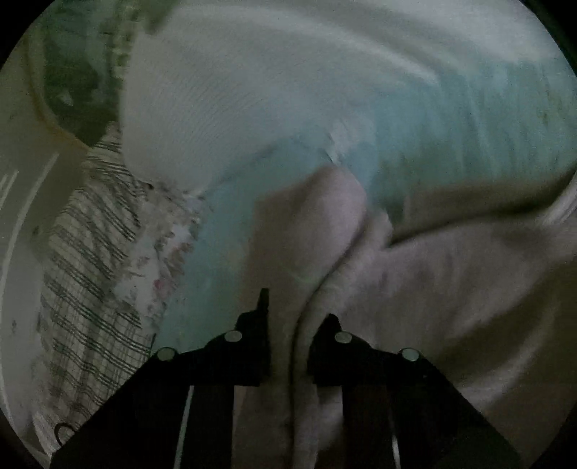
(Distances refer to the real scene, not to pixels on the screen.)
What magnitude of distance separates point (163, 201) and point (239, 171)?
376 millimetres

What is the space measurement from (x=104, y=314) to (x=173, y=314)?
28.7 centimetres

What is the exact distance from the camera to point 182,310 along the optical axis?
0.449 metres

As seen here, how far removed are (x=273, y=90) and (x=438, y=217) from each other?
25.5cm

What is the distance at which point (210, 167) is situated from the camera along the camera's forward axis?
17.66 inches

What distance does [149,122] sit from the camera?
352mm

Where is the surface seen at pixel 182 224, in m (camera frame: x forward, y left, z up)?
(0.562, 0.288, 0.035)

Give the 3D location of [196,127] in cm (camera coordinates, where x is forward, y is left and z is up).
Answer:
(34.1, 16.4, 20.0)

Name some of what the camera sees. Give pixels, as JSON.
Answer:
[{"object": "plaid cloth", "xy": [90, 271]}]

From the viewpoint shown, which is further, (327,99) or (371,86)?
(327,99)

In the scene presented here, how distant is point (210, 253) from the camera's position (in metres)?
0.421

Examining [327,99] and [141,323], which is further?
[141,323]

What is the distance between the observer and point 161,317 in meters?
0.540

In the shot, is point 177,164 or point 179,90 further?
point 177,164

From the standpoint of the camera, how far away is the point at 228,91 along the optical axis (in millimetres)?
263

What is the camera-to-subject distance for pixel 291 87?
239 mm

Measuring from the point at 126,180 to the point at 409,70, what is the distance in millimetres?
819

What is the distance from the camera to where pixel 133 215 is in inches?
24.44
